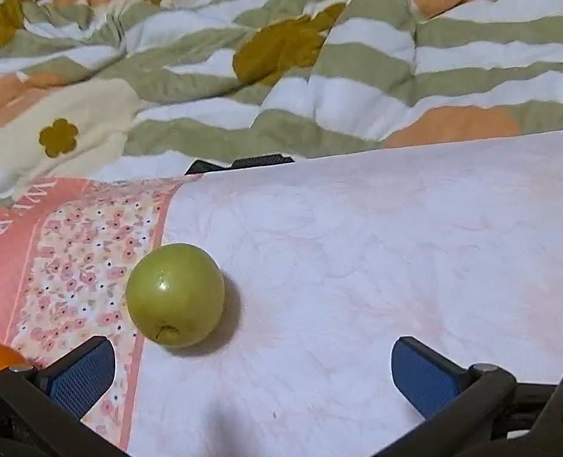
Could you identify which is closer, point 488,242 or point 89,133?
point 488,242

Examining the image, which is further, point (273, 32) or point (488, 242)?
point (273, 32)

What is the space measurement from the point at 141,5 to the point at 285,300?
75.8cm

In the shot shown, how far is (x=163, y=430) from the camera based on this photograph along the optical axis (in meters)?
0.221

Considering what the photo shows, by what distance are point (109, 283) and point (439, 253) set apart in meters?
0.209

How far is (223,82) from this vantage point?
649 millimetres

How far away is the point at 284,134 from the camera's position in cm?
51.8

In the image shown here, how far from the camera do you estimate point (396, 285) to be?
0.242m

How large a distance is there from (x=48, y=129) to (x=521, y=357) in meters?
0.708

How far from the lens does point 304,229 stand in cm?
27.3

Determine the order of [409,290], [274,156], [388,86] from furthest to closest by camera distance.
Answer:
[388,86] > [274,156] > [409,290]

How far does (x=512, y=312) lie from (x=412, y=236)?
0.074 metres

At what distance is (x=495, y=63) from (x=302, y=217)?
0.500 m

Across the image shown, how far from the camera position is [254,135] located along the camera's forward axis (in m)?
0.529

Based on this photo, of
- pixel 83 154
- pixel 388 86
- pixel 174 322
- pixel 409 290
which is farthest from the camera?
pixel 83 154

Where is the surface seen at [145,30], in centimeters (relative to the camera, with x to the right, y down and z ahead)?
(-25.3, -37.8, 76.6)

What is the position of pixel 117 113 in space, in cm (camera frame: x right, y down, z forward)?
(-25.7, -18.4, 65.9)

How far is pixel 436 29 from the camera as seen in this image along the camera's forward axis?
2.152 feet

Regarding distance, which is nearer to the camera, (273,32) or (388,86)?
(388,86)

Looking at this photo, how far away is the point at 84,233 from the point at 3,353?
113 mm

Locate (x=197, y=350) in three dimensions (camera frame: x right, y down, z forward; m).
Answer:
(-0.047, 0.069, 0.245)

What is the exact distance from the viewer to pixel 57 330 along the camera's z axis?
268 mm

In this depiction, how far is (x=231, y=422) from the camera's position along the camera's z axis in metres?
0.218
